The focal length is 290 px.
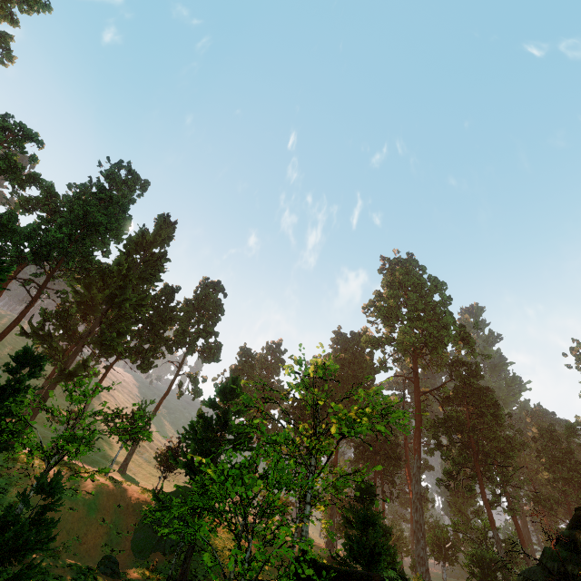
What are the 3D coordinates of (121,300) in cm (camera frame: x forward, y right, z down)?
(3397, -1980, 122)

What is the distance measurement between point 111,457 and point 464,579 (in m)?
74.7

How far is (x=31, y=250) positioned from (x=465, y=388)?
5937cm

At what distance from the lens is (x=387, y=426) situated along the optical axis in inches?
2079

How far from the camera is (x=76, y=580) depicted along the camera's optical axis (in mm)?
13773

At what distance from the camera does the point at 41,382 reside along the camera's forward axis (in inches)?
2125

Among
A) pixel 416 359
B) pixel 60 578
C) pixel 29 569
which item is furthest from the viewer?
pixel 416 359

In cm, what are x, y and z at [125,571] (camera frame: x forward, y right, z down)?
(1945, -1103, 1881)

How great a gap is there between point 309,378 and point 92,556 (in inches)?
1336

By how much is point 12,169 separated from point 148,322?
72.2 ft

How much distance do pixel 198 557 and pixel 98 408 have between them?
157 feet

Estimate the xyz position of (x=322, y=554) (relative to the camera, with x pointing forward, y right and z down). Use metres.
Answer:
(32.41, 3.60, 29.42)

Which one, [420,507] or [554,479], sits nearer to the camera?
[420,507]

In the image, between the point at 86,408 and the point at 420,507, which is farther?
the point at 420,507

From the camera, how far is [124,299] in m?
33.6

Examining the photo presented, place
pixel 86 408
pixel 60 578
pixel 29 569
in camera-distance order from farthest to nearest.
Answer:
pixel 86 408
pixel 60 578
pixel 29 569

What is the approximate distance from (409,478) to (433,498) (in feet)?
33.9

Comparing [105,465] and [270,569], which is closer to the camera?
[270,569]

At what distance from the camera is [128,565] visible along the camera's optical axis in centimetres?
2028

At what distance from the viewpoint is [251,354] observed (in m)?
53.0

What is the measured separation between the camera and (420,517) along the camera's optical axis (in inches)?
1455

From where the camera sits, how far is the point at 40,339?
96.2ft

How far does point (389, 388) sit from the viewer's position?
7088cm
